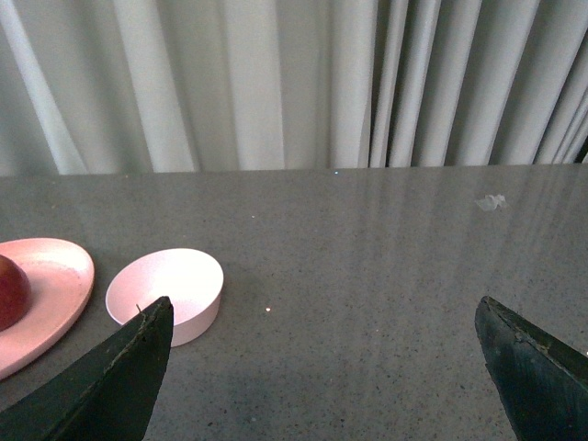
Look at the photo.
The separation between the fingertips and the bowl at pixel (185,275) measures 14 in.
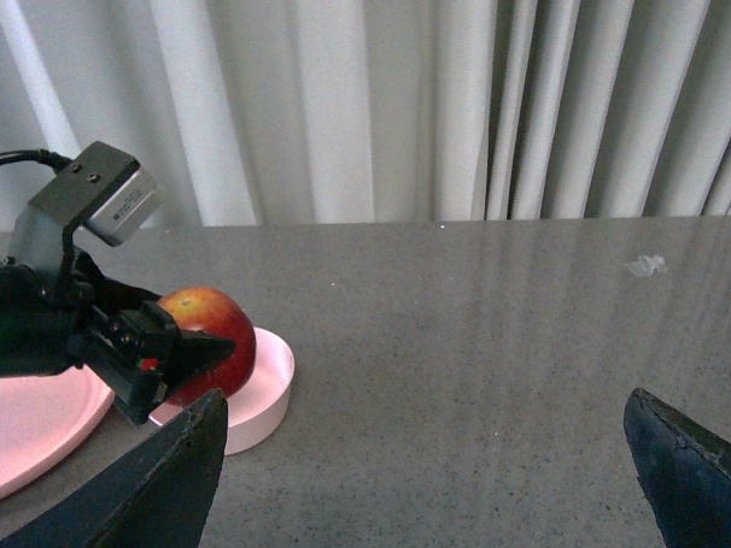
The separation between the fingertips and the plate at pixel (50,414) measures 17 in.
